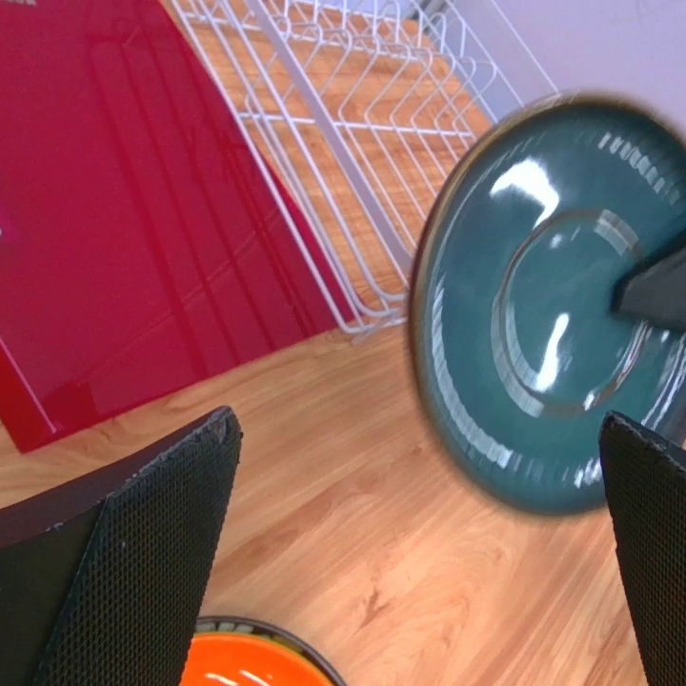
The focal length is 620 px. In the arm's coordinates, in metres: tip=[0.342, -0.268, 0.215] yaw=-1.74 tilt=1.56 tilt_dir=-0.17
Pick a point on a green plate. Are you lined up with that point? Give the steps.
Green plate: pixel (577, 189)
Spot straight below the gripper: (168, 622)
Offset right in the picture ≈ 0.036 m
Offset up in the picture ≈ 0.084 m
Picture right, in the arm's axes = (cos(yaw), sin(yaw)) = (cos(-1.74), sin(-1.74)) = (-0.168, -0.986)
Picture up, in the arm's axes = (-sin(yaw), cos(yaw)) = (0.986, -0.168)
Move = offset right * picture right + offset up * picture up = 0.036 * (-0.168, -0.986) + 0.084 * (0.986, -0.168) = (0.077, -0.050) m
Target = tip + move = (0.342, -0.268) + (0.077, -0.050) = (0.419, -0.318) m
Length of the move = sqrt(0.077^2 + (-0.050)^2) = 0.092 m
Lined up (within 0.02 m)? 0.092 >= 0.02, so no
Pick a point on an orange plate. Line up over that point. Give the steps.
Orange plate: pixel (231, 658)
Spot straight below the gripper: (168, 622)
Offset right in the picture ≈ 0.025 m
Offset up in the picture ≈ -0.016 m
Picture right, in the arm's axes = (cos(yaw), sin(yaw)) = (cos(-1.74), sin(-1.74)) = (-0.168, -0.986)
Picture up, in the arm's axes = (-sin(yaw), cos(yaw)) = (0.986, -0.168)
Move = offset right * picture right + offset up * picture up = 0.025 * (-0.168, -0.986) + (-0.016) * (0.986, -0.168) = (-0.020, -0.022) m
Target = tip + move = (0.342, -0.268) + (-0.020, -0.022) = (0.322, -0.290) m
Length of the move = sqrt((-0.020)^2 + (-0.022)^2) = 0.030 m
Lined up already (within 0.02 m)? 0.030 >= 0.02, so no
